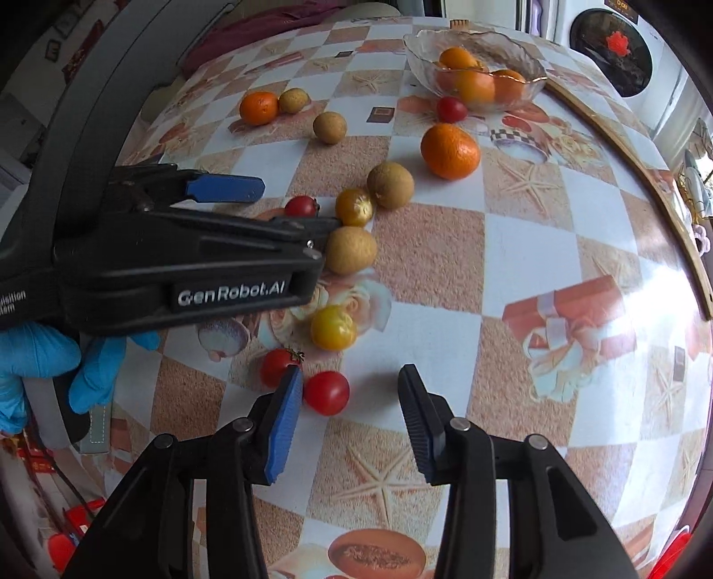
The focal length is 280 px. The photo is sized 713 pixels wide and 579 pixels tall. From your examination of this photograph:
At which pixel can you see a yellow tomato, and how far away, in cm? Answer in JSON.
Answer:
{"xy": [333, 328], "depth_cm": 12.4}

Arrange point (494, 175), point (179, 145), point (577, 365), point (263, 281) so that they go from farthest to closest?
point (179, 145) → point (494, 175) → point (577, 365) → point (263, 281)

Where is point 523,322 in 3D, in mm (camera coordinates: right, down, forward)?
(90, 9, 122)

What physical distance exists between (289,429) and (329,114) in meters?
0.20

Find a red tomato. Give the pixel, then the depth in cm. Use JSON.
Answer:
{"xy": [326, 393], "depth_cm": 11.7}

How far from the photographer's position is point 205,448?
0.07 meters

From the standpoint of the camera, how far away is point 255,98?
0.617ft

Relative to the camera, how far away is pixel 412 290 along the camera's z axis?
14.0cm

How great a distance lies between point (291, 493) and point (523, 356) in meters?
0.14

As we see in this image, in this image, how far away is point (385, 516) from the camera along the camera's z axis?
0.11 meters

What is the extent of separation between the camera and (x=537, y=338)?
4.63 inches

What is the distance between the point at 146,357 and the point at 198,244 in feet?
0.55

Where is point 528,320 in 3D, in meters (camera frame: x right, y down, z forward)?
(0.093, 0.008, 0.121)

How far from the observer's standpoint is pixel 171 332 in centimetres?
16.6

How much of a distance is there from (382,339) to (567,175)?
7.23 inches

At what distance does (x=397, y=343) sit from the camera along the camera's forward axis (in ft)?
0.44

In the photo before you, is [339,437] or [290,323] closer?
[339,437]

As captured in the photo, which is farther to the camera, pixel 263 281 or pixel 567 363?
pixel 567 363

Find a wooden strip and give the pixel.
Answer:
[646, 178]

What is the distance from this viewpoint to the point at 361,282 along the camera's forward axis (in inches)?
5.78
